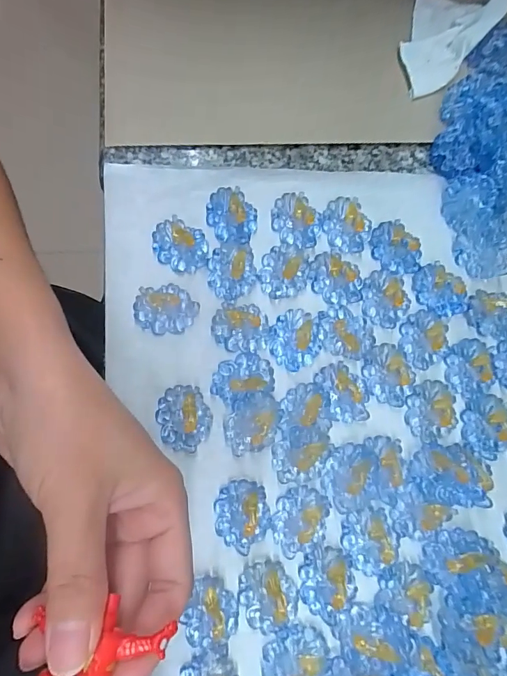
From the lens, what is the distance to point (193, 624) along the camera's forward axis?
21.2 centimetres

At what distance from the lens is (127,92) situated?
52.1 cm

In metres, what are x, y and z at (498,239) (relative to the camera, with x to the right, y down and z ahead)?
(0.157, -0.063, 0.277)

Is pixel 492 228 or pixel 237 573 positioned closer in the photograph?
pixel 237 573

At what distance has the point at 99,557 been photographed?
0.439 feet

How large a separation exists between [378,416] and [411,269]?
0.10 meters

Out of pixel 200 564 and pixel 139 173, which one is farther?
pixel 139 173

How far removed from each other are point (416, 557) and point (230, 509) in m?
0.11

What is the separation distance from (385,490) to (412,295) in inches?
4.82

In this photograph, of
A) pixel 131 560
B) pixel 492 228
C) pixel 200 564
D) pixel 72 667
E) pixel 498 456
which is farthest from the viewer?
pixel 492 228

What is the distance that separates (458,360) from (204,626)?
213mm

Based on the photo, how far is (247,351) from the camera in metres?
0.25

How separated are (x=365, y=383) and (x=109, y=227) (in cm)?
18.9

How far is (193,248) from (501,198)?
201mm

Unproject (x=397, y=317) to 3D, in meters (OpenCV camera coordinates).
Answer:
(0.090, -0.012, 0.267)

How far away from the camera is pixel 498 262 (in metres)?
0.28

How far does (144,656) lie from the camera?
0.14 metres

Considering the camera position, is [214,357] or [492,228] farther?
[492,228]

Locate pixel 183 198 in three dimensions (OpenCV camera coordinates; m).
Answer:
(-0.046, -0.091, 0.273)

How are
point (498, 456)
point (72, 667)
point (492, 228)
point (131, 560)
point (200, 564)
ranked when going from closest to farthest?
point (72, 667), point (131, 560), point (200, 564), point (498, 456), point (492, 228)

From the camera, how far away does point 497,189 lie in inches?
10.94

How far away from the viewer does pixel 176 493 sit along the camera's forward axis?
0.530 feet

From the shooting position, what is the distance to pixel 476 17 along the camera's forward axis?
310mm
